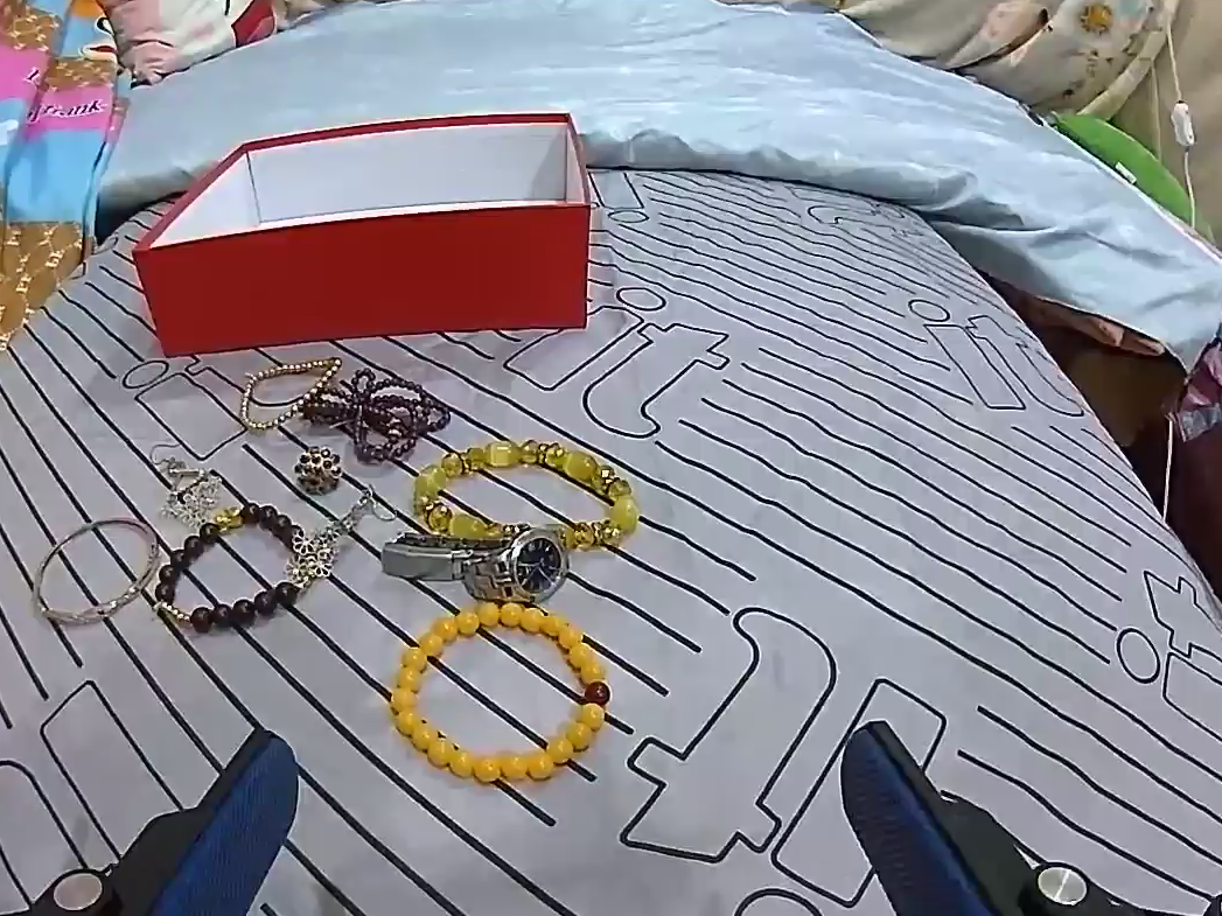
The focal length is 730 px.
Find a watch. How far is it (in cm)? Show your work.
Pixel: (524, 566)
Opposite edges: (385, 571), (568, 564)
Size in pixels = √((568 - 385)² + (571 - 564)²) = 183 px
Physical size ≈ 6.4 cm
Distance = focal length · physical size / size in pixels = 730 · 6.4 / 183 = 25.5 cm
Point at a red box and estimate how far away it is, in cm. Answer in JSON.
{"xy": [447, 224], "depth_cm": 29.9}
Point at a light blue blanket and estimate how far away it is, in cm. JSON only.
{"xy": [661, 77], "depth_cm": 63.9}
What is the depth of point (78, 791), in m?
0.184
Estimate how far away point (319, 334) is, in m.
0.338
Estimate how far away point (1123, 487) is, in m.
0.288
